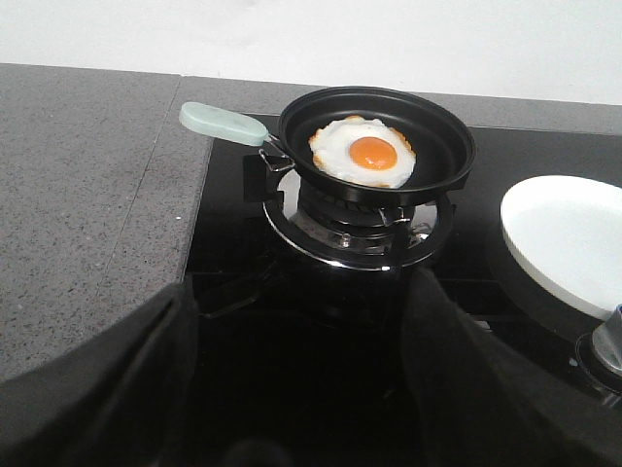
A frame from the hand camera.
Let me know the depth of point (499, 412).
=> 7.8 centimeters.
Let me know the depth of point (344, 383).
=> 31.4 centimeters.
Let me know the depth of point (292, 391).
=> 30.6 centimeters.
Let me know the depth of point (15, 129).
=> 51.7 centimeters.
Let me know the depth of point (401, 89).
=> 68.7 centimeters.
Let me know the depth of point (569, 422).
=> 6.6 centimeters.
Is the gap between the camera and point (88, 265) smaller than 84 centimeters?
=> Yes.
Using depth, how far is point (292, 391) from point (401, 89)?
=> 50.0 centimeters.
